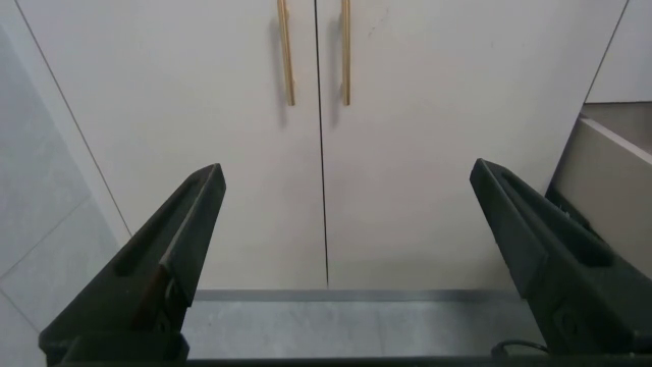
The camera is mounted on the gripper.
How far does the cabinet doors @ (326, 133) lie from the point of view of this shot?
51.8 centimetres.
Could you estimate how far the surface at (291, 18) is from the camera?
42.2 centimetres.
Could you check which is nearer to the camera, the surface at (391, 155) or the surface at (401, 25)?
The surface at (401, 25).
Give me the range from the camera to the surface at (73, 137).
51.4 centimetres.
Find the depth of the surface at (229, 146).
53.0 centimetres.
How far into the scene is the surface at (542, 18), counting from the camera?
42.2 centimetres.
